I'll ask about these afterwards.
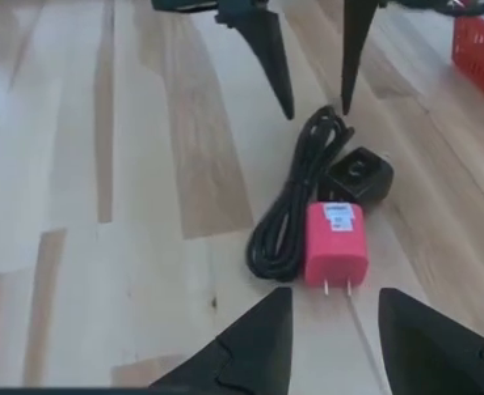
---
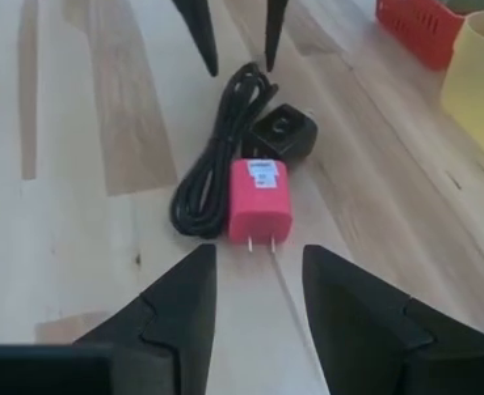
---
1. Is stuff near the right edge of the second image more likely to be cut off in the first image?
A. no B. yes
B.
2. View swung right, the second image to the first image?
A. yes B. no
B.
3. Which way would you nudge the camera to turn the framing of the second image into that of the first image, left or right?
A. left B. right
A.
